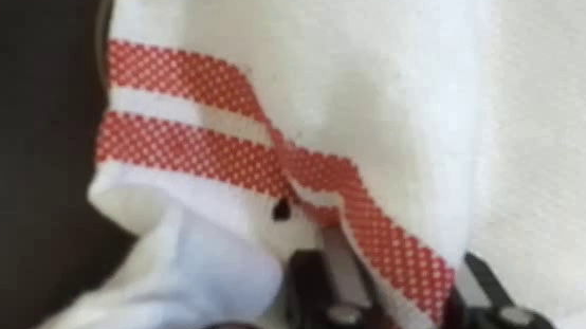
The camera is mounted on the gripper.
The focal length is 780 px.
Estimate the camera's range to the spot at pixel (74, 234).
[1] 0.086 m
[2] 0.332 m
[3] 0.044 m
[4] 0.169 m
4
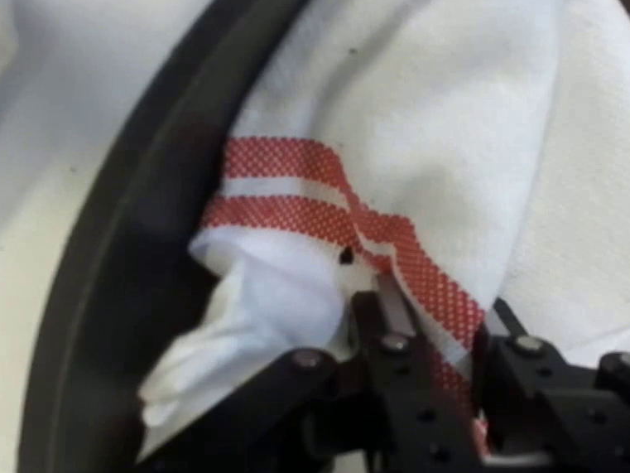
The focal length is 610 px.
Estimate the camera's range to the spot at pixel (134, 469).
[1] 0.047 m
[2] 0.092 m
2
